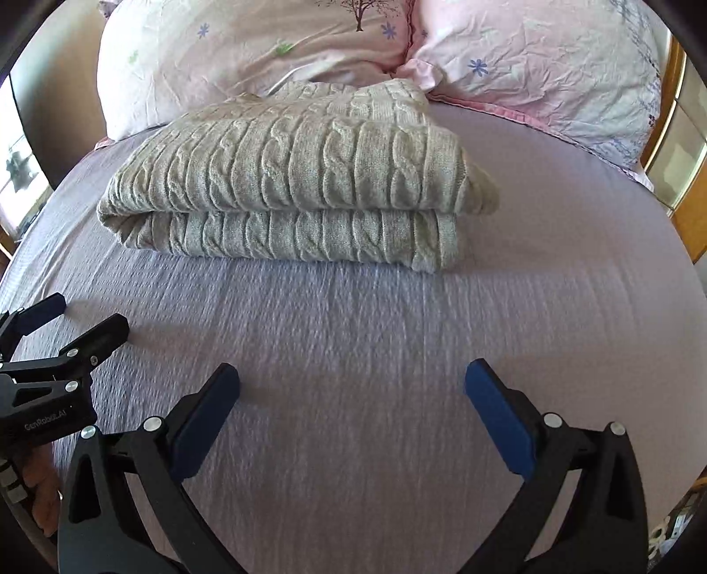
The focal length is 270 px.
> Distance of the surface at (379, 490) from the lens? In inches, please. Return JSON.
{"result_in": 3.4}
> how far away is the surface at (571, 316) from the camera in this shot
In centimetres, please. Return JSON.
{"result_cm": 12.5}
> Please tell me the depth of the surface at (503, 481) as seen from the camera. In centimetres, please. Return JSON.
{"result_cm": 8.3}
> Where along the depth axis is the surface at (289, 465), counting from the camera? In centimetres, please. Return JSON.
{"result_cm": 9.1}
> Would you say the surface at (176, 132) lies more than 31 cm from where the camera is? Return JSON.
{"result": false}
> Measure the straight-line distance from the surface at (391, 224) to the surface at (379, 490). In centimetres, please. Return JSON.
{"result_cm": 11.6}
